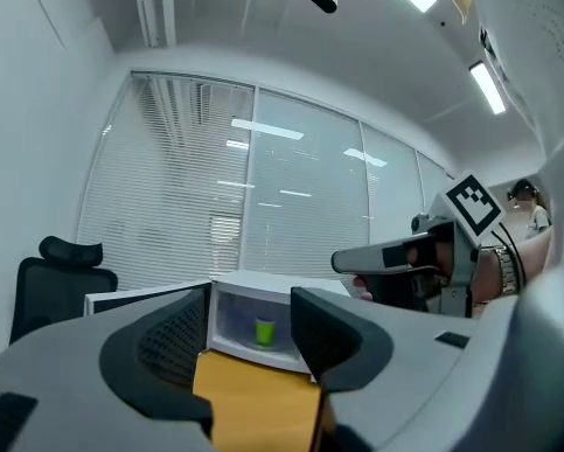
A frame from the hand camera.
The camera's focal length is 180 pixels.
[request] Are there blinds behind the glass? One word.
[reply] Yes
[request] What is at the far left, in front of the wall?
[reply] A black office chair
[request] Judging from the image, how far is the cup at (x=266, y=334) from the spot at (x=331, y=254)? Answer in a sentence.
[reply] My estimate is 0.968m.
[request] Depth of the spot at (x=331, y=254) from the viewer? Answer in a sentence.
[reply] It's about 1.425m away.
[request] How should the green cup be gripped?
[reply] Gently, by its sides
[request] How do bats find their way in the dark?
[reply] Many bats use echolocation, listening for the echoes of their calls.
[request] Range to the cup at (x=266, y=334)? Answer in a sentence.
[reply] The camera is 0.574m from the cup at (x=266, y=334).
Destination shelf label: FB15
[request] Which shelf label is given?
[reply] FB15
